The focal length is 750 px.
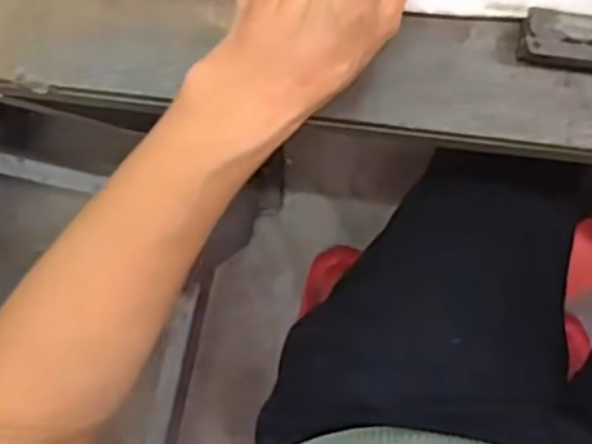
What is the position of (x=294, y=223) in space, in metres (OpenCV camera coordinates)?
(-0.001, 0.000, 1.077)

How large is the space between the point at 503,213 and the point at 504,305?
0.070 metres

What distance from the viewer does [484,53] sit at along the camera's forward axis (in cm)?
37.2

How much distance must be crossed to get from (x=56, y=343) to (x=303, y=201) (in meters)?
0.760

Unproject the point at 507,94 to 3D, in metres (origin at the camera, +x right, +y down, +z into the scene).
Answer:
(0.107, -0.065, 0.372)

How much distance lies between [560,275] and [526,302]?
0.047 m

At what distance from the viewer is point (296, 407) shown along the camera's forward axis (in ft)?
1.869

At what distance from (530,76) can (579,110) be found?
0.029m

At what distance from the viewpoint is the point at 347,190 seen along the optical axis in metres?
1.070

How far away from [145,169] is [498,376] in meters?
0.337

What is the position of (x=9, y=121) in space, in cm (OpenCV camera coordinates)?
(-41.4, -14.6, 107.2)

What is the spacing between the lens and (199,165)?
0.320 m

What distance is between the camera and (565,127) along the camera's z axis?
14.54 inches

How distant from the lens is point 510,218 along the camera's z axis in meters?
0.593

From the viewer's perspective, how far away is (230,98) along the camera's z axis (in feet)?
1.035

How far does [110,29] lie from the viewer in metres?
0.389

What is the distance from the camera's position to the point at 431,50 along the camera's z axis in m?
0.374
